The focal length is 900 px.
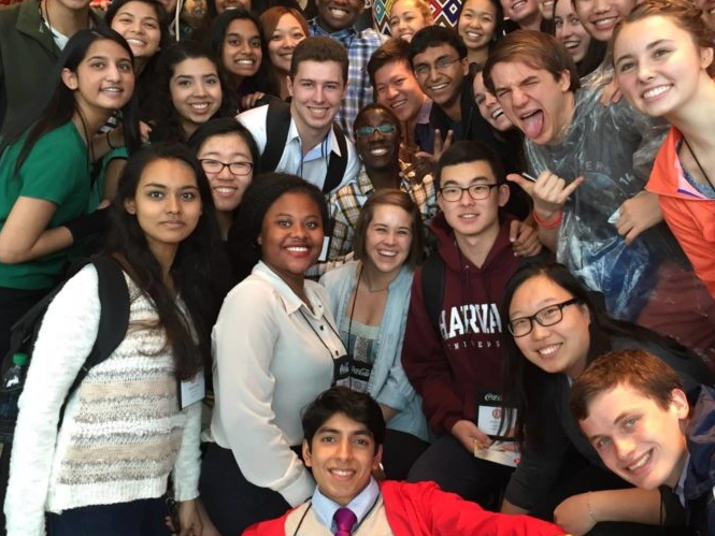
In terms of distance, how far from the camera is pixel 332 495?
91.8 inches

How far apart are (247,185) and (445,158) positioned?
0.67 m

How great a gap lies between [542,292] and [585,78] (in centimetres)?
84

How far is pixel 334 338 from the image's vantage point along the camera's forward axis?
2893 mm

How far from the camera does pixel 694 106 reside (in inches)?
78.6

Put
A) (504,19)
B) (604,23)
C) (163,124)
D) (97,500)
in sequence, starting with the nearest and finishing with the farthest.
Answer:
1. (97,500)
2. (604,23)
3. (163,124)
4. (504,19)

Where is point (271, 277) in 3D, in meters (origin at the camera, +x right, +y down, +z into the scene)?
(-0.26, 0.03, 2.74)

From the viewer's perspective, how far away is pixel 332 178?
3418mm

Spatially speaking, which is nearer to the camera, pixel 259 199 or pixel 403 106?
pixel 259 199

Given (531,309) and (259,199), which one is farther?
(259,199)

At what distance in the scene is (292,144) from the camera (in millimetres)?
3334

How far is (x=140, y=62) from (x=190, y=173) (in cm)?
110

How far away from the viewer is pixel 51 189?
2.75 m

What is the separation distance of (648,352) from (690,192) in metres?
0.40

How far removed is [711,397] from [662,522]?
0.54 meters

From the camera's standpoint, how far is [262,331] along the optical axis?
2.64 metres

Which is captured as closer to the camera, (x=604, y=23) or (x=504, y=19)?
(x=604, y=23)

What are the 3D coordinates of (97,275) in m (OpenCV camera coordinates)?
(-0.66, 0.02, 2.34)

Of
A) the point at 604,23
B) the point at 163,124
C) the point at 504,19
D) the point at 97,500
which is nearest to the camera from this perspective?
the point at 97,500

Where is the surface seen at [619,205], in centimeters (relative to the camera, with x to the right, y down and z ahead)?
(74, -18, 249)

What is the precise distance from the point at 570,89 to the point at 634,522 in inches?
50.2

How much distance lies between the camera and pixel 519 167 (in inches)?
127

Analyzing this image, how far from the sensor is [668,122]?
2.32 metres
